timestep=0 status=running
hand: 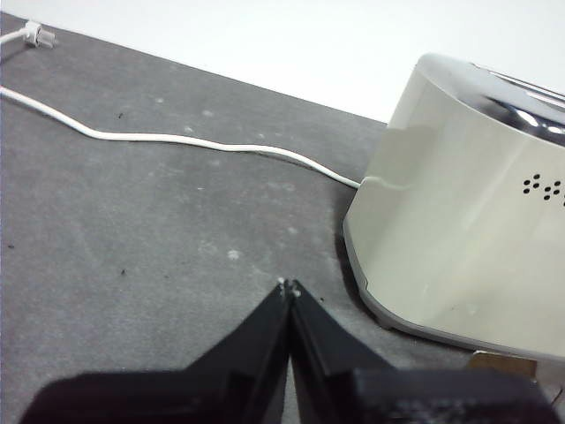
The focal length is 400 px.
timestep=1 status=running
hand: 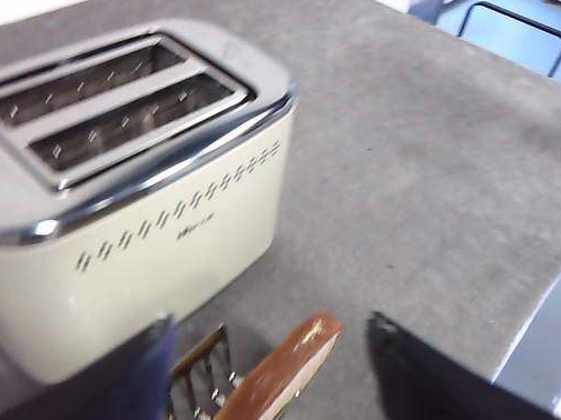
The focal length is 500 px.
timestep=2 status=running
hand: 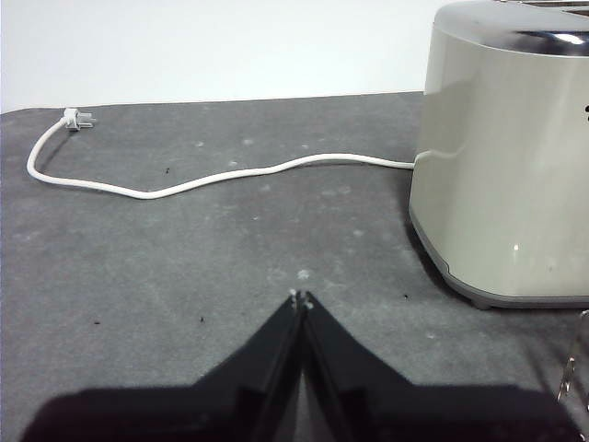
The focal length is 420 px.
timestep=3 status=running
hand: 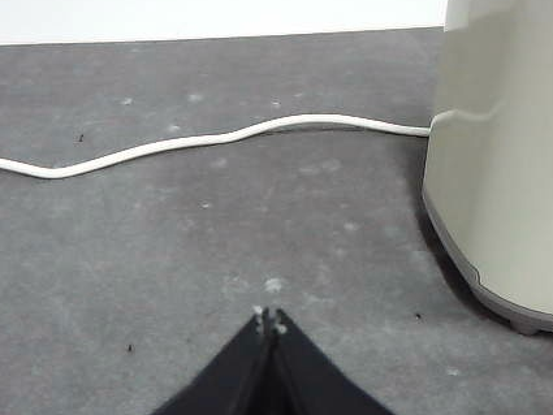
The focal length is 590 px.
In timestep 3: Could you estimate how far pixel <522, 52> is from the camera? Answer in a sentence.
That's 237 millimetres.
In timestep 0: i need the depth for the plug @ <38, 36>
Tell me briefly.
559 millimetres.
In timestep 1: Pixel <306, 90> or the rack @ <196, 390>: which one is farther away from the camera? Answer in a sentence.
Pixel <306, 90> is the more distant one.
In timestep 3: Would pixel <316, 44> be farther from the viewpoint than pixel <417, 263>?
Yep.
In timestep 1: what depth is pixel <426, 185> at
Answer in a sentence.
The depth is 591 millimetres.
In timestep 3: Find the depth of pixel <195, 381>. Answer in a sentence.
It's roughly 96 millimetres from the lens.
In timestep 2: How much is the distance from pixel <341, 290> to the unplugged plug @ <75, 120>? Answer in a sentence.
I'd say 502 millimetres.
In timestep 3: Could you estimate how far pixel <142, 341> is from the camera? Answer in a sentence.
I'd say 296 millimetres.
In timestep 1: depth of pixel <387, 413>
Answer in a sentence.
Its depth is about 118 millimetres.
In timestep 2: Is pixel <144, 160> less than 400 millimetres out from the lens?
Nope.
